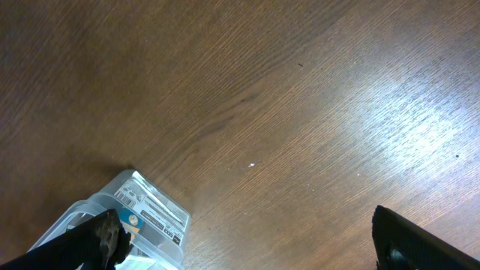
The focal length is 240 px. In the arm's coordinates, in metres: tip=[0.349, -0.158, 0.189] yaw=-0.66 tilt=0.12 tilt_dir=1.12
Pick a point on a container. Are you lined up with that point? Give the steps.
Container: pixel (155, 220)
Where the gripper would land: (243, 112)
Gap right in the image: about -0.095 m
Gap up in the image: about -0.111 m
Image right, in the arm's axes = (cos(yaw), sin(yaw)) = (cos(-0.66), sin(-0.66)) = (0.790, -0.613)
Image up, in the arm's axes = (-sin(yaw), cos(yaw)) = (0.613, 0.790)
Move = gap right * image right + gap up * image up = -0.095 * (0.790, -0.613) + (-0.111) * (0.613, 0.790) = (-0.143, -0.029) m
New position = tip + move = (0.349, -0.158) + (-0.143, -0.029) = (0.206, -0.187) m
Distance to move = sqrt((-0.143)^2 + (-0.029)^2) = 0.146 m
Lined up (within 0.02 m)? 0.146 >= 0.02, so no
